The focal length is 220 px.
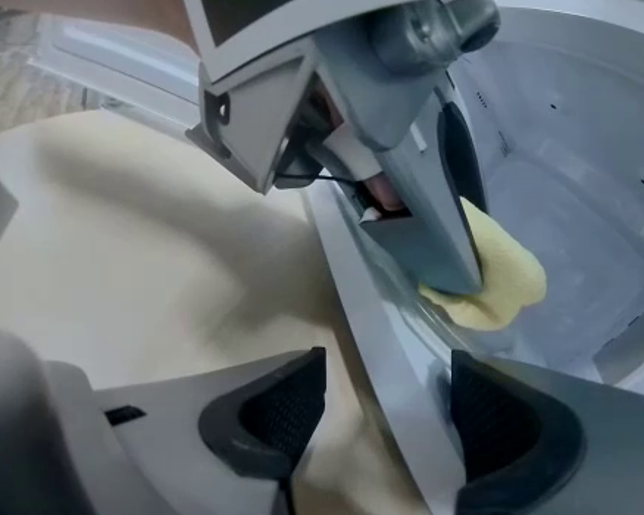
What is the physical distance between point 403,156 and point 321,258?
12.7cm

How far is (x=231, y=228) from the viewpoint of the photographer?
0.164m

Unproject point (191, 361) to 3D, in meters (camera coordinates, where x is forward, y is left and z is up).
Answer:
(0.097, 0.061, -0.047)

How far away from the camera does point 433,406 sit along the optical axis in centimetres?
5.9

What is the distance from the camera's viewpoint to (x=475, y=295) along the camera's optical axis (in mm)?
109

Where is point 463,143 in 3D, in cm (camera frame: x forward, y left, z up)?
(10.1, -8.0, 6.7)

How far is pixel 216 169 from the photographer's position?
0.652 feet

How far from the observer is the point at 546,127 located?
0.148 m

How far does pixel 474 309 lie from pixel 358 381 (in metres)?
0.083

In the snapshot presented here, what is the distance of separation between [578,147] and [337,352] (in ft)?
1.083

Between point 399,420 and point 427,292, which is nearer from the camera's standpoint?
point 399,420

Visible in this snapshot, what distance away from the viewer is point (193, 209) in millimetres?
157

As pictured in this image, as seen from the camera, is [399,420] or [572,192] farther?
[572,192]

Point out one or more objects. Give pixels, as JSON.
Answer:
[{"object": "cream table", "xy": [127, 278]}]

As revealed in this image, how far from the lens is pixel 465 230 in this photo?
0.297ft

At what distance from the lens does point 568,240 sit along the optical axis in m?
0.172

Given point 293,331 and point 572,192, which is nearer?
point 293,331

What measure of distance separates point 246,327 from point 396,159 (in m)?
0.111
